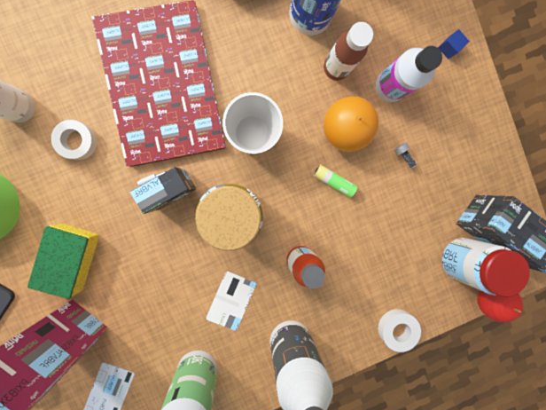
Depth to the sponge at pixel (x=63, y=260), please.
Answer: 45cm.
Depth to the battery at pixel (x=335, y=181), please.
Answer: 49cm.
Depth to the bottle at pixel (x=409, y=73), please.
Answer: 43cm.
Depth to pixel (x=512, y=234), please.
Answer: 46cm.
